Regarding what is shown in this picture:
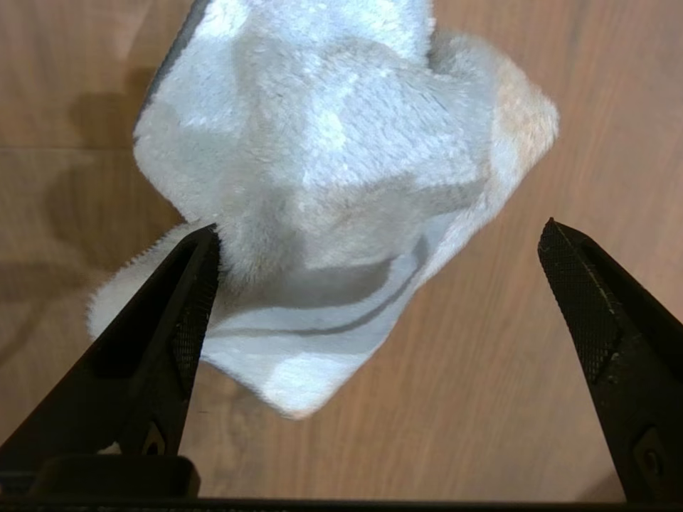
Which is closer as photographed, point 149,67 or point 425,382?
point 149,67

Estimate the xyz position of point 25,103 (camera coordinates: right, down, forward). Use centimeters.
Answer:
(-12.3, -5.9, 17.8)

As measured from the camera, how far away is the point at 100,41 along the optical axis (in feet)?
0.58

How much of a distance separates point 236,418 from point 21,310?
133 mm

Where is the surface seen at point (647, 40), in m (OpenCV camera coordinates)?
(0.172, -0.121, 0.252)

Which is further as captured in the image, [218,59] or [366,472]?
[366,472]

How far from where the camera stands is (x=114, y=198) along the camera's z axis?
8.01 inches

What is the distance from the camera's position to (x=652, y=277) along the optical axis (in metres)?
0.33

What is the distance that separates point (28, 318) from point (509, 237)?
267mm

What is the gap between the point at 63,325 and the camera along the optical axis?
223 mm

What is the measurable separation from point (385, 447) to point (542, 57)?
281mm

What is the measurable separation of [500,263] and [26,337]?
0.27 m

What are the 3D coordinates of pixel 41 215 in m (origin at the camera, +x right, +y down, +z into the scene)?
(-0.130, -0.017, 0.197)

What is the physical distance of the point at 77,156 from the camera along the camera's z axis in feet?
0.63

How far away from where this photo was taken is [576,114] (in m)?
0.26

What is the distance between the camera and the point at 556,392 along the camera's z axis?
37.4cm

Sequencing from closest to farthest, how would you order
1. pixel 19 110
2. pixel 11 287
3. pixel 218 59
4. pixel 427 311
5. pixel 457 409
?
pixel 218 59 < pixel 19 110 < pixel 11 287 < pixel 427 311 < pixel 457 409

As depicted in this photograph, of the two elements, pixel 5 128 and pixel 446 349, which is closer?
pixel 5 128

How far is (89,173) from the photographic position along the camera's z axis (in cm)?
19.6

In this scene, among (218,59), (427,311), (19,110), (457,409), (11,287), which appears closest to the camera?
(218,59)

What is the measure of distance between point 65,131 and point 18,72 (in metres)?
0.03

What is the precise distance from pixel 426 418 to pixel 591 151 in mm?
217

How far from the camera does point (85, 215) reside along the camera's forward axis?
203 mm
